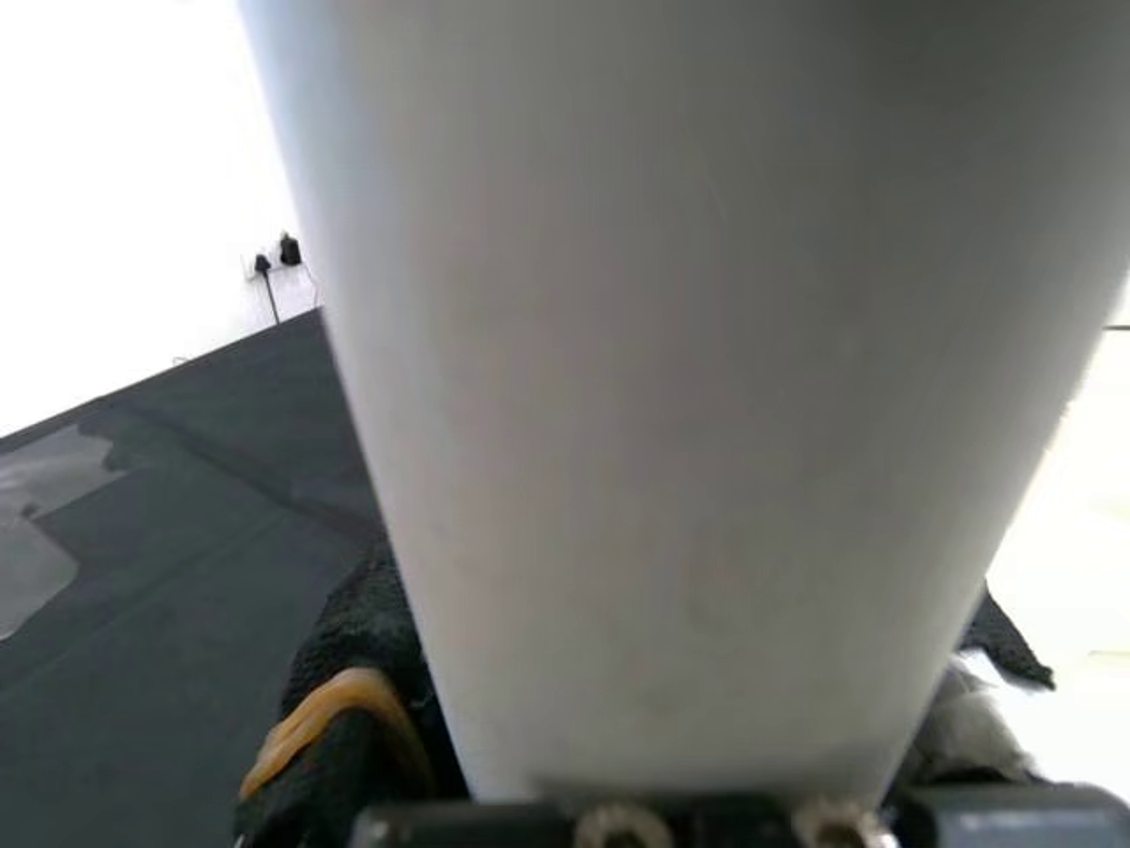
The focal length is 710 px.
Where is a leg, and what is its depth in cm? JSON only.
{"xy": [689, 391], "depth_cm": 4.6}
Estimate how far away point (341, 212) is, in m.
0.047
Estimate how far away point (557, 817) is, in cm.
5.9
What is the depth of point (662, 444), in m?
0.048
